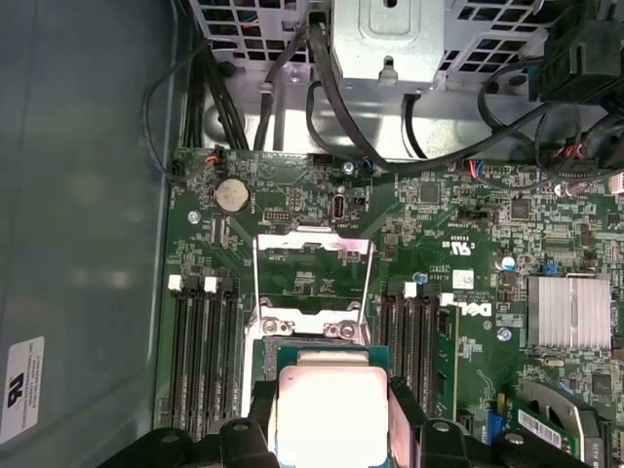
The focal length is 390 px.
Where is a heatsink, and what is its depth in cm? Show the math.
Position in the image: (568, 307)
Endpoints: (527, 312), (610, 312)
Span in the image = 610 − 527 = 83 px
True span ≈ 4.7 cm
Depth = focal length × true span ÷ span in the image = 390 × 4.7 ÷ 83 = 22.1 cm
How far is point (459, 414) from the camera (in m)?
0.225
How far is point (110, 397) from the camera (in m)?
0.183
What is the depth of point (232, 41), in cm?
23.4
